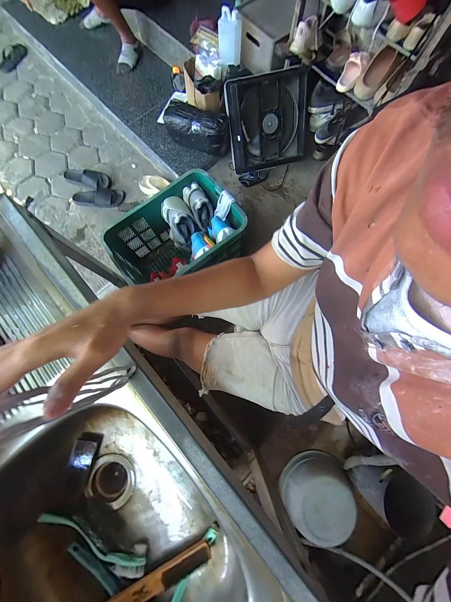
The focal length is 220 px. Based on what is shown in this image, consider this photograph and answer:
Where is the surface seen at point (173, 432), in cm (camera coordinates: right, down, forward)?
(-9.2, 23.2, 39.0)

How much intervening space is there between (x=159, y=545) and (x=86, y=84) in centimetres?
217.7

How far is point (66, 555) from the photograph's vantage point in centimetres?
43.9

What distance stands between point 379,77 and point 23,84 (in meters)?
2.267

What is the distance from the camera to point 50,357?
0.682 feet

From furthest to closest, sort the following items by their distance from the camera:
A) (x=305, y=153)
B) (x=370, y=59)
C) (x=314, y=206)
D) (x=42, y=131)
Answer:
(x=42, y=131) > (x=305, y=153) > (x=370, y=59) > (x=314, y=206)

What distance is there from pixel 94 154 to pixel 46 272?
1415mm

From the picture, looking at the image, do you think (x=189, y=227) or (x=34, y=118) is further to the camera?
(x=34, y=118)

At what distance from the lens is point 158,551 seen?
46.0 centimetres

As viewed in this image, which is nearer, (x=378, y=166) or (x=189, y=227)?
(x=378, y=166)

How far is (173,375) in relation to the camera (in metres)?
1.103

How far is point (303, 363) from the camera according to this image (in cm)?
41.9

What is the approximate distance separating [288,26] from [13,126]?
6.008 feet

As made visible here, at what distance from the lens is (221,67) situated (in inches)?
42.81

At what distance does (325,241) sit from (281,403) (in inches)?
14.15

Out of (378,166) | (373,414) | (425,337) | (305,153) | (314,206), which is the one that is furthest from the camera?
(305,153)

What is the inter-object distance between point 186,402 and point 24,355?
966mm

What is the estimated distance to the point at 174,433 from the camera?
39.0cm

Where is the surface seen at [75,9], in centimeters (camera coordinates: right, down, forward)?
(-105.3, -203.6, 154.1)

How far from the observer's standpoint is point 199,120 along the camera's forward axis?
3.604ft

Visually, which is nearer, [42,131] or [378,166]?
[378,166]

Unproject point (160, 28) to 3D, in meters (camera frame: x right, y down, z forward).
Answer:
(-0.382, -1.590, 1.283)

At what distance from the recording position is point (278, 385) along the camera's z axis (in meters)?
0.483
